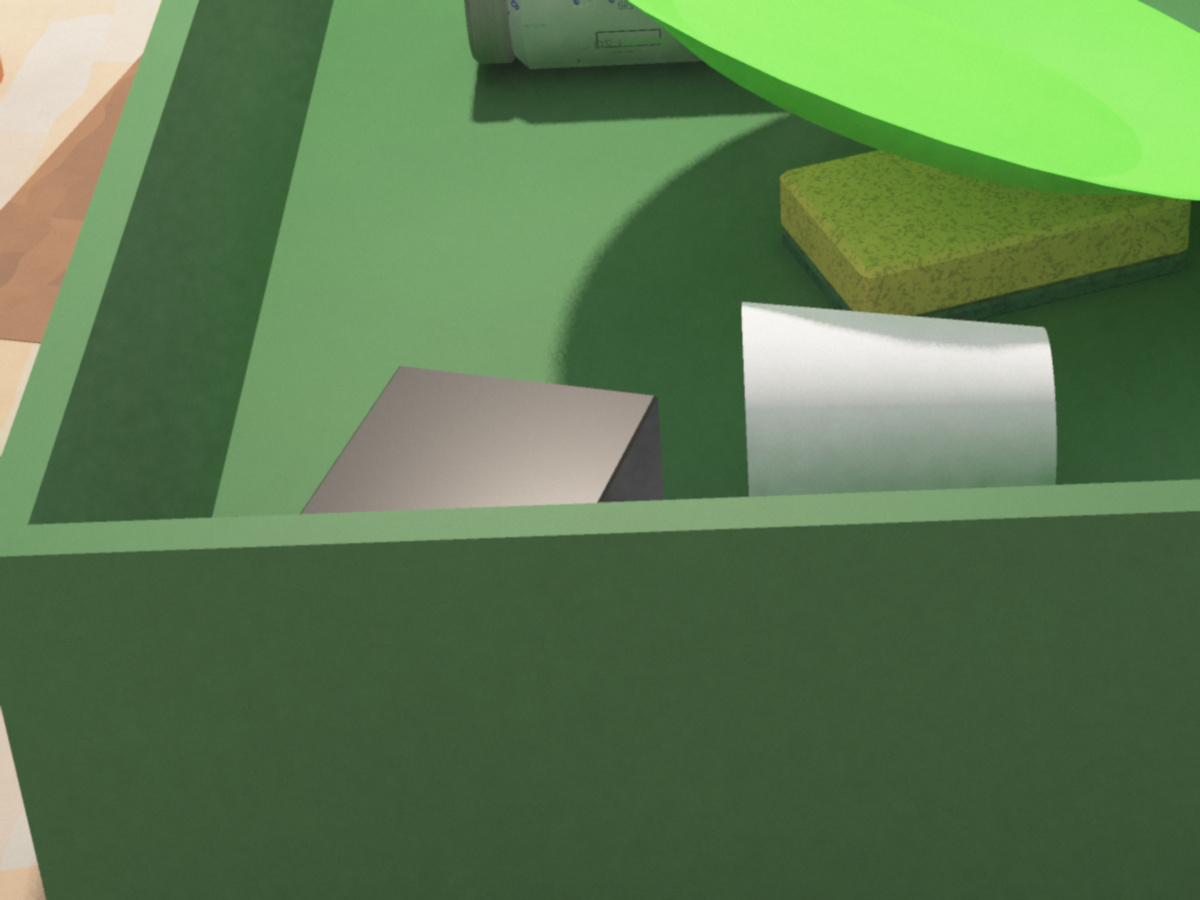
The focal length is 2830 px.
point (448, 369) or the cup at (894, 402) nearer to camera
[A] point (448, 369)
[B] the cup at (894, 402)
[B]
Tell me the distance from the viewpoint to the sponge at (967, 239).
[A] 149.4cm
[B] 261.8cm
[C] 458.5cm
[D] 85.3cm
[D]
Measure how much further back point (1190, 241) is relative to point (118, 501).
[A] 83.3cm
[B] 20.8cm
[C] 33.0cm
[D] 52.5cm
[B]
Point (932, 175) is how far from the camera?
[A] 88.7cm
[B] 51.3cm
[A]
